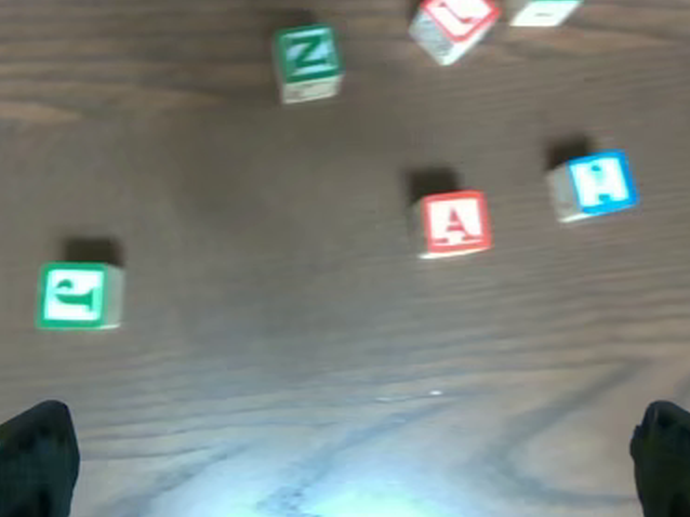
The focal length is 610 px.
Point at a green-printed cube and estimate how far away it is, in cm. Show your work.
Pixel: (305, 47)
Opposite edges: (278, 68), (338, 58)
Size in the image = sqrt((338 - 278)**2 + (68 - 58)**2) = 61 px
True size ~ 3.1 cm
Distance from the camera = focal length * true size / size in the image = 610 * 3.1 / 61 = 31.0 cm
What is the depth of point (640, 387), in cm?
33.4
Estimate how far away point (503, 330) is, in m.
0.33
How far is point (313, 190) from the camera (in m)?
0.33
